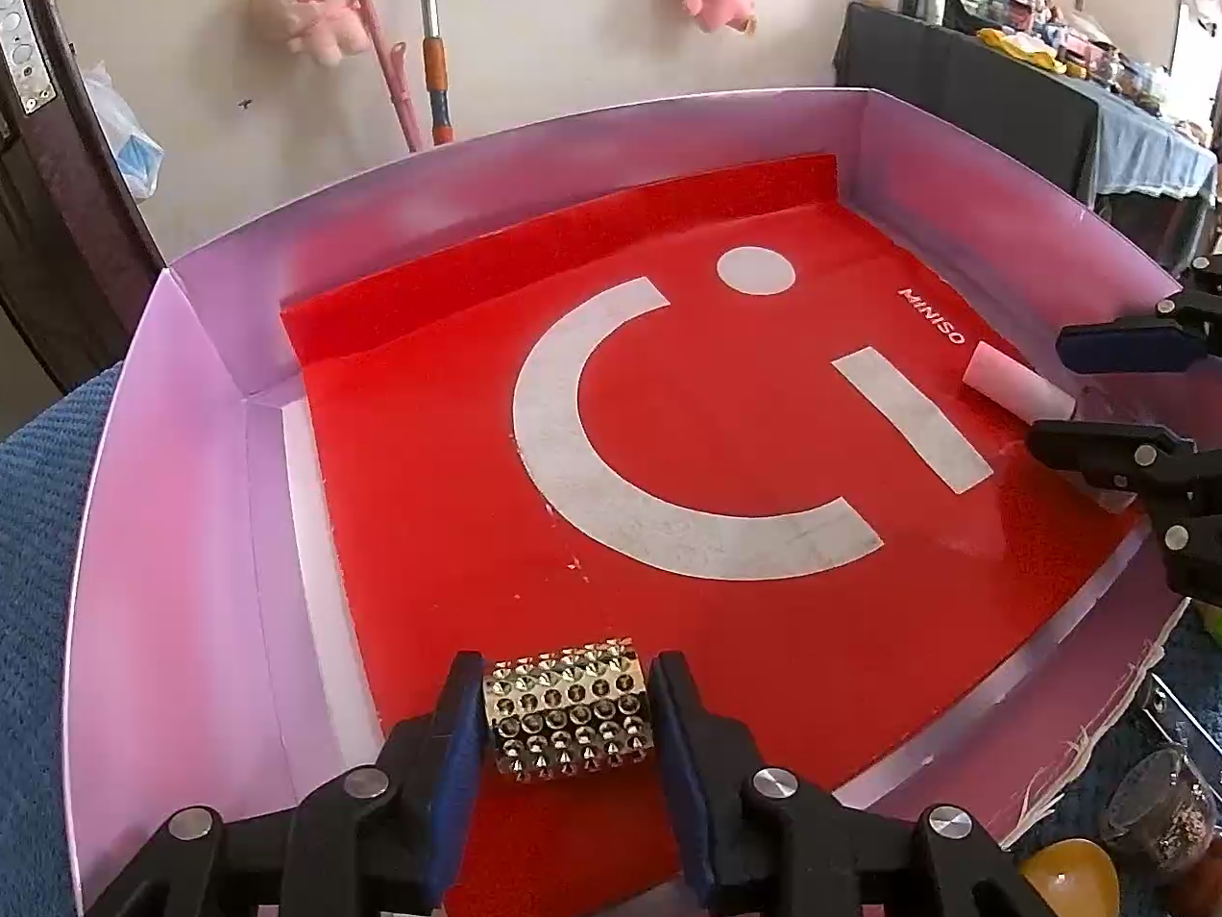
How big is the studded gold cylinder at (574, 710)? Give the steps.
Real size ≈ 2.9 cm
Endpoints: (490, 728), (647, 696)
Apparent size = √((647 - 490)² + (728 - 696)²) = 160 px
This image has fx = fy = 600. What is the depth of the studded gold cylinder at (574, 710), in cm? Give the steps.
Depth = focal length × real size / apparent size = 600 × 2.9 / 160 = 10.9 cm
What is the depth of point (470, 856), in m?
0.109
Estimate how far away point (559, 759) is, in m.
0.102
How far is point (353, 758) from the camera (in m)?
0.127
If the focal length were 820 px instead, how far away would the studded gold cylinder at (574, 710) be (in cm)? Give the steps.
Depth = focal length × real size / apparent size = 820 × 2.9 / 160 = 14.9 cm
